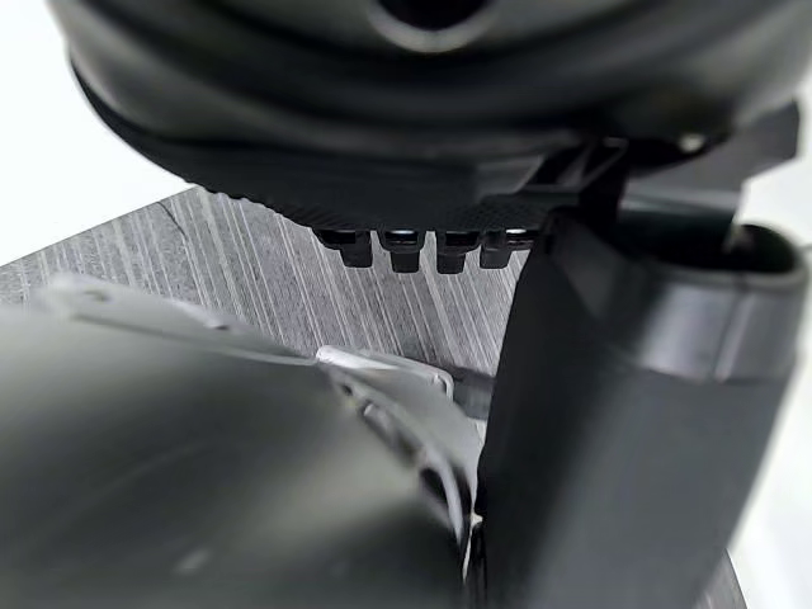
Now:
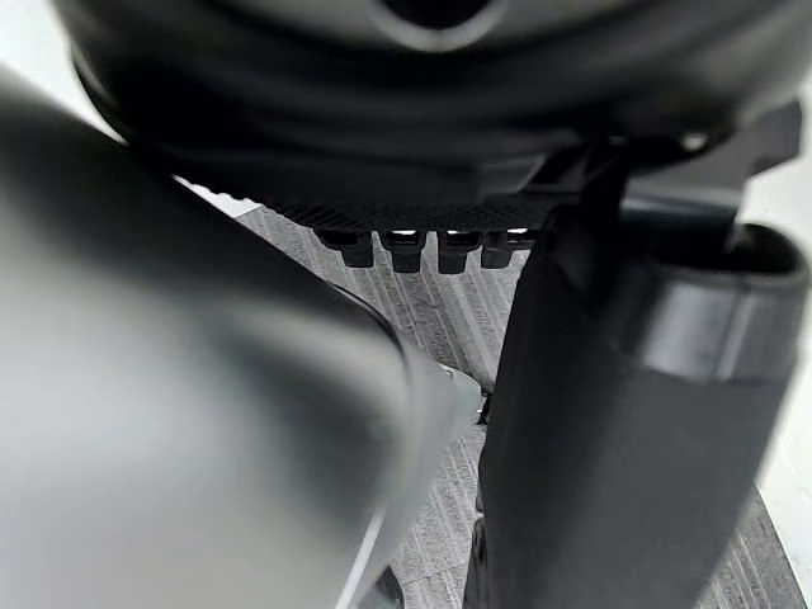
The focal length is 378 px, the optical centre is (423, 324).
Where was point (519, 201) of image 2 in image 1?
on the gripper
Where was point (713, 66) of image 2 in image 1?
on the gripper
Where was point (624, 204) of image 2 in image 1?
on the gripper
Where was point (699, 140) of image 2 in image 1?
on the gripper
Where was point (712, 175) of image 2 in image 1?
on the gripper
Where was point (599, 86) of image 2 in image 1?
on the gripper
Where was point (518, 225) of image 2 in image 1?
on the gripper
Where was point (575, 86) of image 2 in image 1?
on the gripper
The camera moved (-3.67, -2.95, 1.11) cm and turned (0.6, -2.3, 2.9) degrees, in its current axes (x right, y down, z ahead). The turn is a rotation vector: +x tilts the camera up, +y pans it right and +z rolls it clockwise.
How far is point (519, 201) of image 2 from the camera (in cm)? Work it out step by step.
Same point in image 1: it moves with the camera, so can't triangulate
Depth by eye ~ 6.4 cm
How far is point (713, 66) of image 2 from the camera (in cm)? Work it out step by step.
Same point in image 1: it moves with the camera, so can't triangulate
Depth by eye ~ 4.2 cm
